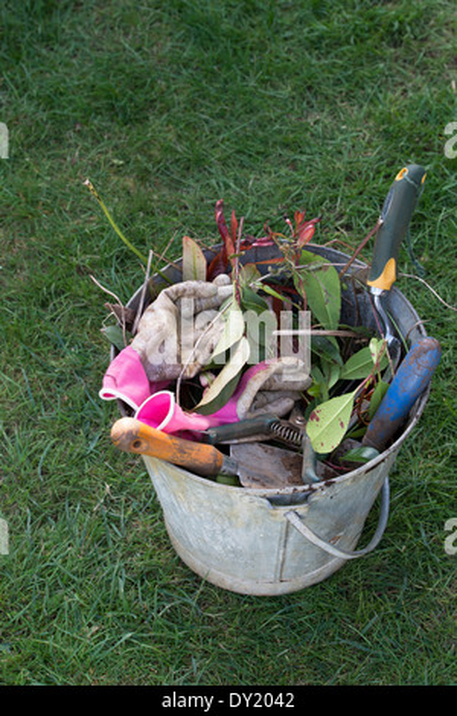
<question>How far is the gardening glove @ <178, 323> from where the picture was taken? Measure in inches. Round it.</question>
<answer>It's about 47 in away.</answer>
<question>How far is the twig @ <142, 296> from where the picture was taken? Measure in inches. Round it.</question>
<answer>It's about 47 in away.</answer>
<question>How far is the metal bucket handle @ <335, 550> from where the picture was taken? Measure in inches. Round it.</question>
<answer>It's about 45 in away.</answer>
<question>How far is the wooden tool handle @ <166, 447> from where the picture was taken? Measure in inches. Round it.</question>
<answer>It's about 41 in away.</answer>
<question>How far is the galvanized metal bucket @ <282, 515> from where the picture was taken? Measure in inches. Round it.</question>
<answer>It's about 43 in away.</answer>
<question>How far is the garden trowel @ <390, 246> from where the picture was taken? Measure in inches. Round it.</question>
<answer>It's about 46 in away.</answer>
